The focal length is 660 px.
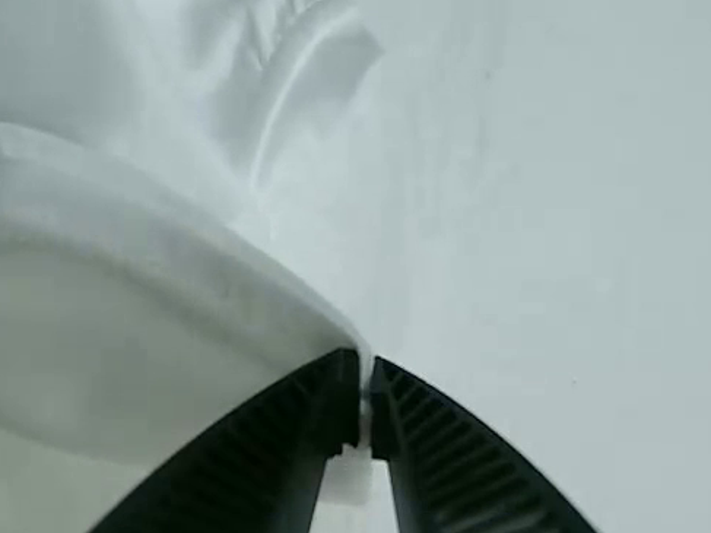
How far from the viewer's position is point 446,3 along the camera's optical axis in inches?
8.49

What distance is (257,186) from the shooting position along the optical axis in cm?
18.6

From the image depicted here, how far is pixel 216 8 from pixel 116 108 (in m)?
0.054

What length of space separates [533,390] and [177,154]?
0.438 ft

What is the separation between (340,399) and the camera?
11.3 cm

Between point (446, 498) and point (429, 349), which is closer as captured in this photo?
point (446, 498)

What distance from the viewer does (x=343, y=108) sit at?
206 millimetres

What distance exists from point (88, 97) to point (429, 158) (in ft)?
0.334

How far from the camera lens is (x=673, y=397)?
229mm

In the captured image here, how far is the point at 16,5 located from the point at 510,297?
0.521ft

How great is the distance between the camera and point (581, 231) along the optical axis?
0.734ft

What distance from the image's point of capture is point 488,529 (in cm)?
7.8

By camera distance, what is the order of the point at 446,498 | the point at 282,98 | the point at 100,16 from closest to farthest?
the point at 446,498 → the point at 100,16 → the point at 282,98

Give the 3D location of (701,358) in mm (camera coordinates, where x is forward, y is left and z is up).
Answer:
(233, -122, -33)

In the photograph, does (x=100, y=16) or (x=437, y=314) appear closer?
(x=100, y=16)

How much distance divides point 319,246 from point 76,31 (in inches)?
3.36

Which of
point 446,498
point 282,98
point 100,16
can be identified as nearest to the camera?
point 446,498

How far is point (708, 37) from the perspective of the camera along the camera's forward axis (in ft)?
0.785

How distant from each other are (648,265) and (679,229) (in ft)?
0.059

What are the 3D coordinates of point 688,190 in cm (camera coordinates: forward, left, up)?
(23.4, -11.8, 2.7)

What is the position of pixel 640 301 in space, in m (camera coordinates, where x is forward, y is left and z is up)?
(0.228, -0.099, -0.012)

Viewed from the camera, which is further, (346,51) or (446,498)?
(346,51)

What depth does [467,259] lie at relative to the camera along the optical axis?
0.213 meters
